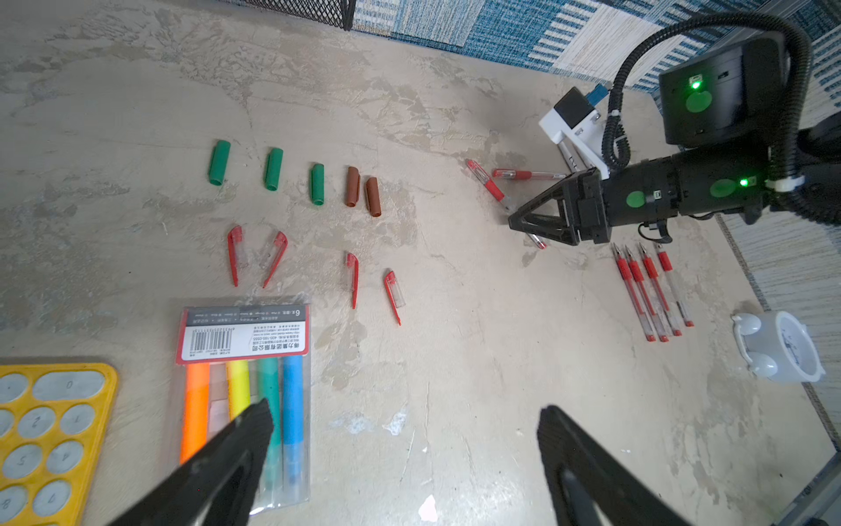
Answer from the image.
I need to line up with the yellow calculator. How far sideways in cm? A rough figure will do.

22 cm left

From the wrist camera, does the brown cap at (372, 190) show up left or right of the gripper?

Left

Compute the distance along the gripper's forward axis from the finger tips to the brown cap at (372, 190). (in cm) A rough figure will do.

26 cm

Along the gripper's pointing direction, how far is the fingertip plane from the yellow calculator in cm? A rough figure will do.

7 cm

